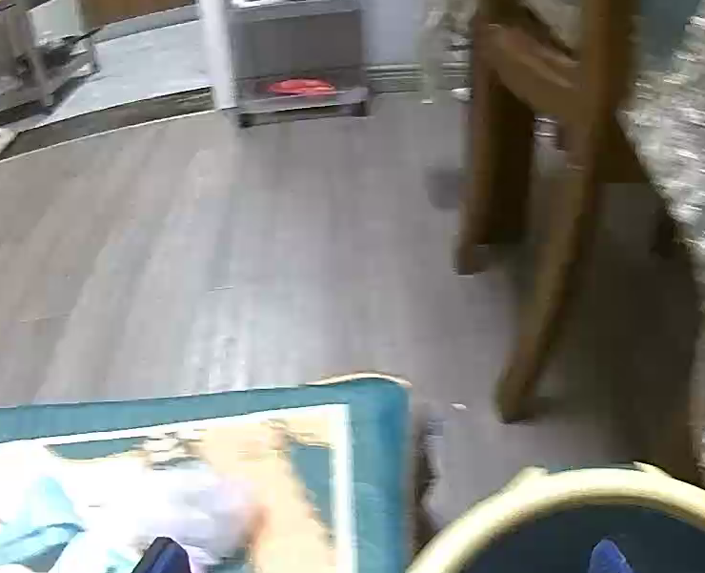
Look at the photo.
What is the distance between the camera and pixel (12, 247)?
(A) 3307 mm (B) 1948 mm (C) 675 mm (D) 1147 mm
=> D
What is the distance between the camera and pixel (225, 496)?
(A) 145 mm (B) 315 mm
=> B
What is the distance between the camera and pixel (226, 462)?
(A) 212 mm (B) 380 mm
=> B
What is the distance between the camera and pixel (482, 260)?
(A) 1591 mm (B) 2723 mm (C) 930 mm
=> C
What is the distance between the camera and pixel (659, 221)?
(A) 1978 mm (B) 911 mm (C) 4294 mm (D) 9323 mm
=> B
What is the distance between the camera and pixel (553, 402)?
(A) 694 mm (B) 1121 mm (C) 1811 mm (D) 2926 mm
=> A
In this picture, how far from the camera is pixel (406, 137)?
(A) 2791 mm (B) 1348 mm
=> B
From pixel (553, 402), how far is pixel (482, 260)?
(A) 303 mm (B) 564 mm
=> A
